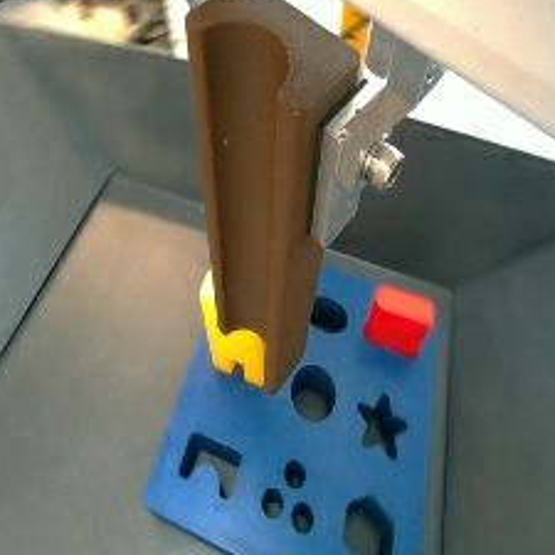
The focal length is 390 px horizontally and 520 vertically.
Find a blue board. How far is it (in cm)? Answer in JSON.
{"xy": [242, 467], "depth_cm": 33.9}
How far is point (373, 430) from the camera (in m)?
0.390
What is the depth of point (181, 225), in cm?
52.8
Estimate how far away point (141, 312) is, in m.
0.469
